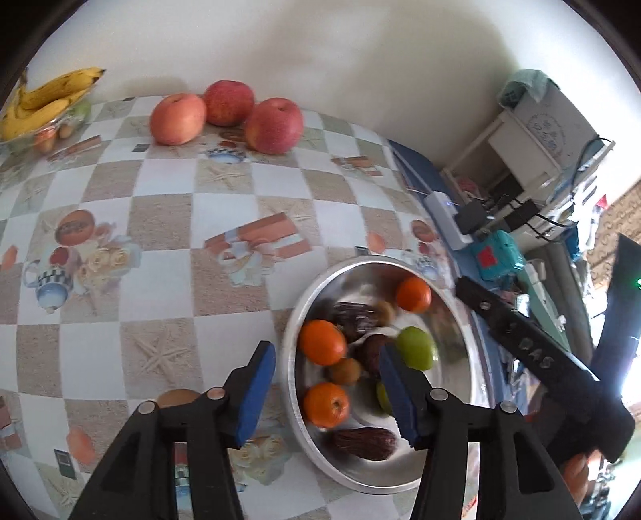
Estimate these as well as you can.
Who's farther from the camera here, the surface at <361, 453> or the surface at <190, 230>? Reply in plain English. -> It would be the surface at <190, 230>.
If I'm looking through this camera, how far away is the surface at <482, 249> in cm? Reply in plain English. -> It's roughly 41.9 centimeters from the lens.
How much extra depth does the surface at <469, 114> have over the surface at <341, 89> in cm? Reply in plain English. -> 7.6 centimeters behind.
